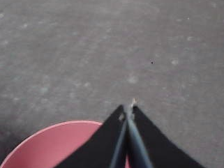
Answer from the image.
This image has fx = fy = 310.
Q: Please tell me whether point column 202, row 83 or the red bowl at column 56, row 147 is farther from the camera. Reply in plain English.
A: It's point column 202, row 83.
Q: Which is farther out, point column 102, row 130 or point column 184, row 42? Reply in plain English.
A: Point column 184, row 42 is the more distant one.
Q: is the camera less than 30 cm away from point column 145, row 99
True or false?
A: False
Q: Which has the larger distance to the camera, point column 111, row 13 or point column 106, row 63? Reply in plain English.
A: Point column 111, row 13 is deeper.
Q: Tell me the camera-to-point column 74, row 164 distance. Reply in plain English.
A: About 8.6 cm.
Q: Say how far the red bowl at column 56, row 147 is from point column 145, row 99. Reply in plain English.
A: They're about 16.9 cm apart.
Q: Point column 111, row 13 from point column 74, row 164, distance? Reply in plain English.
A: 63.5 cm or so.
